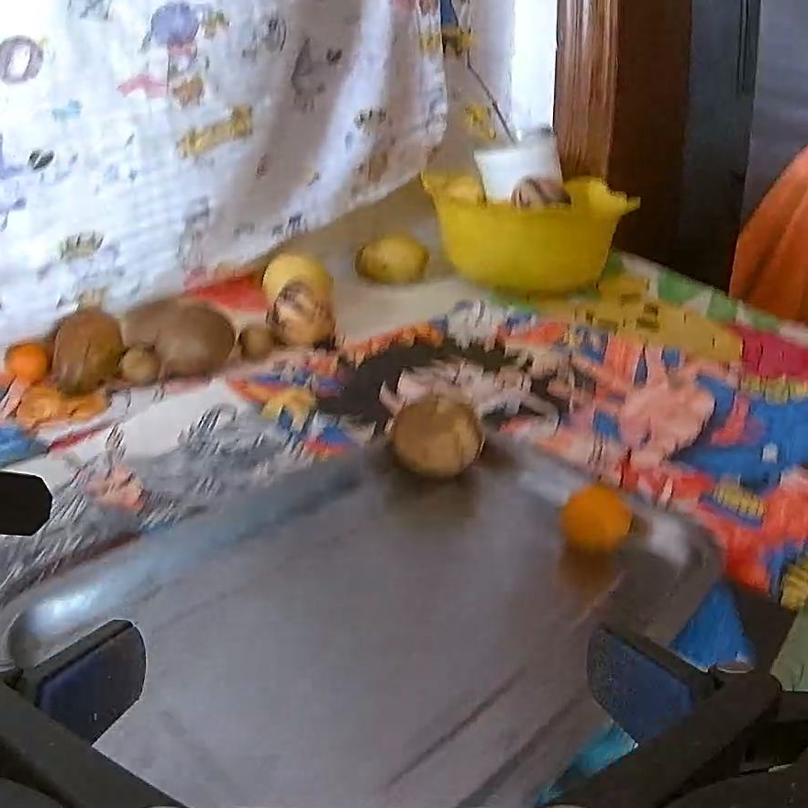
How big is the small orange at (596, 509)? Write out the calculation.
Physical span ≈ 3.2 cm
Edges: (596, 484), (596, 551)
Span in the image = 551 - 484 = 67 px
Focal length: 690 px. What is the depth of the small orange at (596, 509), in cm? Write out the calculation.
Distance = focal length * physical span / span in the image = 690 * 3.2 / 67 = 33.0 cm
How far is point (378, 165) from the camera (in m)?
0.614
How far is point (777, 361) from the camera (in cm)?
52.8
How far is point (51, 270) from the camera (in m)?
0.442
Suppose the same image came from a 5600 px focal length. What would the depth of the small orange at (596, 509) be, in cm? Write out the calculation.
Distance = focal length * physical span / span in the image = 5600 * 3.2 / 67 = 267.5 cm
